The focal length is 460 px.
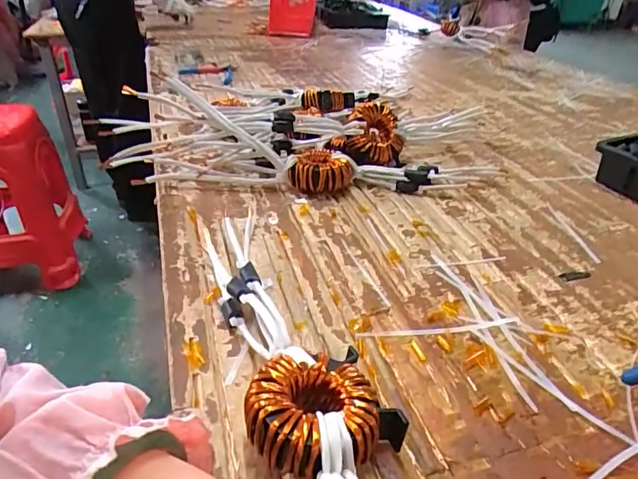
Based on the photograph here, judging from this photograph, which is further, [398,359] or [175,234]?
[175,234]

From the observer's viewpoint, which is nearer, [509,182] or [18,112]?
[509,182]

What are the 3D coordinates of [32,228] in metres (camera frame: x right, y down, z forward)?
(-0.838, -0.031, 1.352)

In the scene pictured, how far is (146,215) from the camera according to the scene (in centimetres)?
175.1

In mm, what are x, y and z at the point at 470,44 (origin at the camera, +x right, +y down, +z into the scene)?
(442, -567, 1343)

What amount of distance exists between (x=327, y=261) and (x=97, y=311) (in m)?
1.155

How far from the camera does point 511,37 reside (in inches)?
51.06

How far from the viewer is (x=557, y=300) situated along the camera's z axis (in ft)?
1.550

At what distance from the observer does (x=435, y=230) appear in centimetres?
57.3

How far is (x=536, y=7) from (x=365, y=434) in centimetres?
144.4

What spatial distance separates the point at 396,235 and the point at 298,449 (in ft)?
1.052

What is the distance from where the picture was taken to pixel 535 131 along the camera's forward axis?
841mm

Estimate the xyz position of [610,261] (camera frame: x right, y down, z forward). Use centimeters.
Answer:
(33.5, 2.5, 53.0)

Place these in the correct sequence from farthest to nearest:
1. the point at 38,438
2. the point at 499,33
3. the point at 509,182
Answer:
the point at 499,33 > the point at 509,182 > the point at 38,438

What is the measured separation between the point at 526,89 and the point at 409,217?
0.662 meters

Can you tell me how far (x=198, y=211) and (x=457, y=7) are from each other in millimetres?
1202

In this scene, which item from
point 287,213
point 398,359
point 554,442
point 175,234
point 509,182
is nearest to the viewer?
point 554,442

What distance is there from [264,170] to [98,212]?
1.533 metres

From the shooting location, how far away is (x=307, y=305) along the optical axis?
0.455m

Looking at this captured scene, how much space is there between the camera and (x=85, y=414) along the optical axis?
0.840 ft

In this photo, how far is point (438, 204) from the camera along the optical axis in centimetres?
62.4

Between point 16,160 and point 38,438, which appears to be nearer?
point 38,438

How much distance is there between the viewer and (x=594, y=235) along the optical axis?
57.4cm
